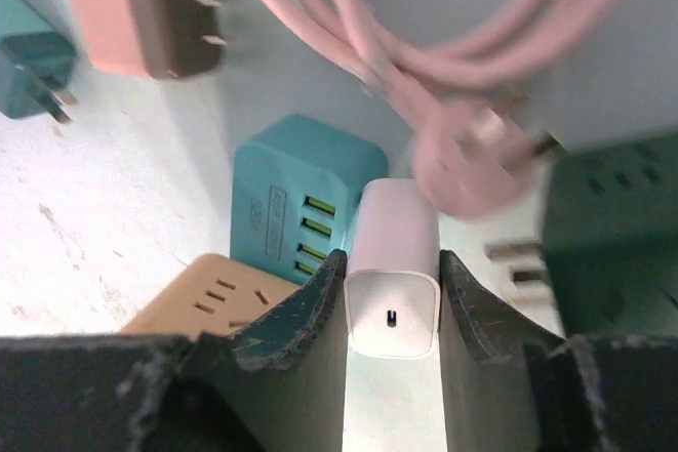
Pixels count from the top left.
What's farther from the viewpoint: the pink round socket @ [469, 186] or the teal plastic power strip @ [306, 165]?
the teal plastic power strip
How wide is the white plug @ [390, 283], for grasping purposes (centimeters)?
2.4 cm
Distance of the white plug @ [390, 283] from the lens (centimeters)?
11.9 cm
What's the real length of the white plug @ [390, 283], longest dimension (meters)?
0.056 m
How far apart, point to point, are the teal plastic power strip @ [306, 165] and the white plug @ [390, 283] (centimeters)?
5.5 cm
